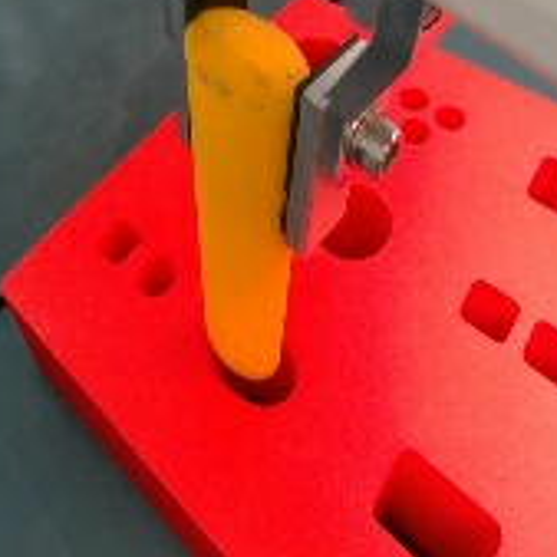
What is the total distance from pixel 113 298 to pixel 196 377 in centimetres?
4.8

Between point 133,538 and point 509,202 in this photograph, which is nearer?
point 133,538

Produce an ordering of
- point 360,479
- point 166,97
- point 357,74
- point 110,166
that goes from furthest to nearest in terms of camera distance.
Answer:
point 166,97 > point 110,166 > point 360,479 > point 357,74

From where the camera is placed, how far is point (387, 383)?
0.196m

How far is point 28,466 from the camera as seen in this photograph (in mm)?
230

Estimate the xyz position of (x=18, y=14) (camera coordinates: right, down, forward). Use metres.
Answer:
(-0.148, -0.113, 0.277)

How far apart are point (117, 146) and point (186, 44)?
0.654 feet

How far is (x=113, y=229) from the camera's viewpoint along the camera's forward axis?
237 mm

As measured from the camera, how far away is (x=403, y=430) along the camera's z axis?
0.613 feet

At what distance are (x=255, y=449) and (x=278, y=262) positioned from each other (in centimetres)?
6.0

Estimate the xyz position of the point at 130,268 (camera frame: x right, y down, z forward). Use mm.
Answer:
(-65, -3, 223)

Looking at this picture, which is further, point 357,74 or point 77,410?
point 77,410

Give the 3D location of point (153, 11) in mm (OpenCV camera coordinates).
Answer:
(-81, -129, 325)

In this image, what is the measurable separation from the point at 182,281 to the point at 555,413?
14.4 cm

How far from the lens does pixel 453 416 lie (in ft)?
0.622

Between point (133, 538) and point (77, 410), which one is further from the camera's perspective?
point (77, 410)

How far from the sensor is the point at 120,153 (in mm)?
311

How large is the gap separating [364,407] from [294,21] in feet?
0.647

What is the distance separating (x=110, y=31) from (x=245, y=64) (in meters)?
0.225

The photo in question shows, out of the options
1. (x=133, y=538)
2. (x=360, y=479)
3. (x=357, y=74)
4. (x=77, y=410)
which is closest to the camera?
(x=357, y=74)

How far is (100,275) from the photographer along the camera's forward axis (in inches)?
8.70

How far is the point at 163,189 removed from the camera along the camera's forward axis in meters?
0.246

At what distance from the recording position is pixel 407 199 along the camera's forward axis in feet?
0.792
